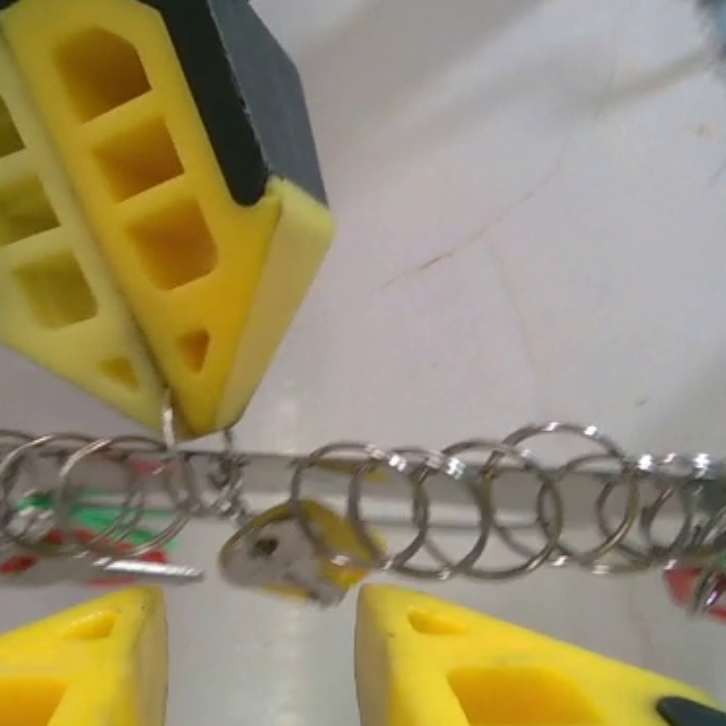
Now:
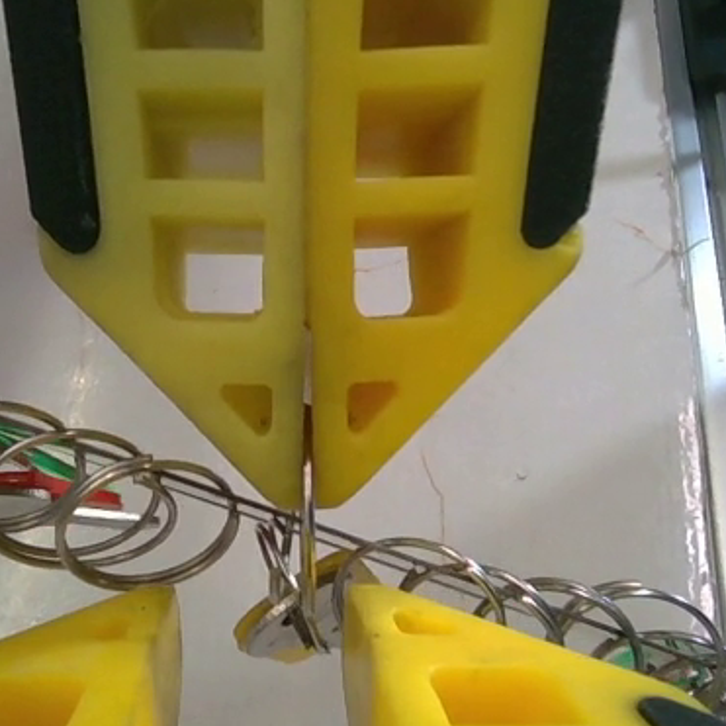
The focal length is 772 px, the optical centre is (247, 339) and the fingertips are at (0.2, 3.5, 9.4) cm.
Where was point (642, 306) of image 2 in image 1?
[722, 201]
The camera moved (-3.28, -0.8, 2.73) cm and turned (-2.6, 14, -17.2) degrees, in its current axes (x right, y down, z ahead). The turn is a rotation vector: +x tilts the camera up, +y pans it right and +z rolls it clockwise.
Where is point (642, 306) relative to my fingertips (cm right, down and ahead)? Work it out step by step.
Match in image 1: (722, 201)
Lens distortion: small
Without the rotation = (722, 201) rotated by (2.6, -14, 17.2) degrees = (517, 288)
Disparity in x = 517 − 642 = -125 px
Pixels from centre = 517 − 247 = 270 px
Depth = (focal length × move right − pixels from centre × move ahead) / disparity = (772 × (-3.28) − 270 × 2.73) / (-125) = (-2532.16 − 737.1) / (-125) = -3269.26 / (-125) = 26.2 cm
Right of the camera = (x − centre x) × depth / focal length = (642 − 247) × 26.2 / 772 = 13.4 cm
Down from the camera = (y − centre y) × depth / focal length = (306 − 339) × 26.2 / 772 = -1.1 cm
From the fingertips = (right, down, depth) − fingertips = (13.4, -1.1, 26.2) − (0.2, 3.5, 9.4) = (13.2, -4.6, 16.8) cm
Between the fingers? no
